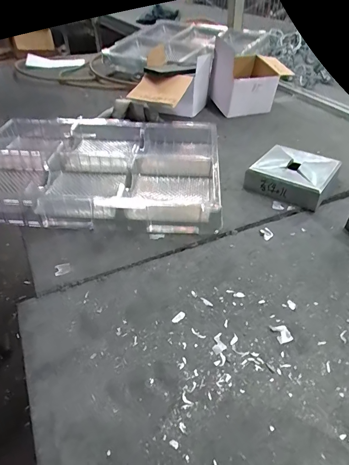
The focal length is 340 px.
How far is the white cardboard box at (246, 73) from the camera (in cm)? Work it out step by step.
Edges: (211, 75), (293, 75)
Real size ~ 21.5 cm
Apparent size = 293 - 211 = 82 px
Distance = focal length * real size / apparent size = 340 * 21.5 / 82 = 89.1 cm
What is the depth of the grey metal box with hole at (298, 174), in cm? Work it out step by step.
Edges: (252, 164), (332, 191)
Real size ~ 15.3 cm
Apparent size = sqrt((332 - 252)**2 + (191 - 164)**2) = 84 px
Distance = focal length * real size / apparent size = 340 * 15.3 / 84 = 61.9 cm
